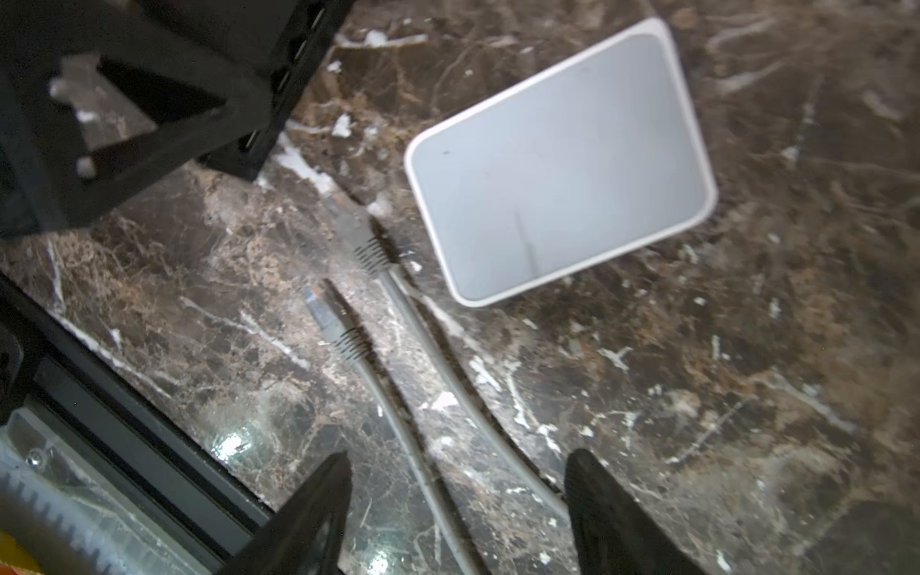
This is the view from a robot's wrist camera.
how far the white box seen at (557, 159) from gripper fingers
(Unit: inches) No need to be exact.
Looks like 4in.

